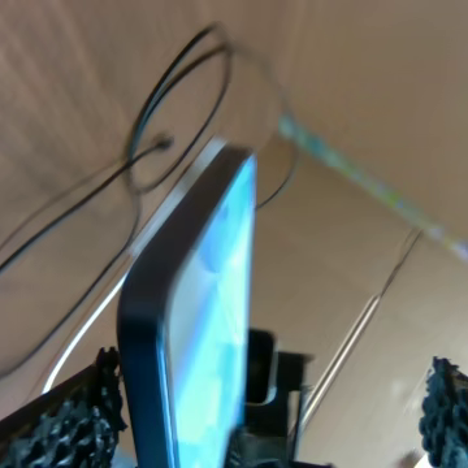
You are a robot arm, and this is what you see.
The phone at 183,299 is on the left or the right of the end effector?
For the phone at 183,299, it's left.
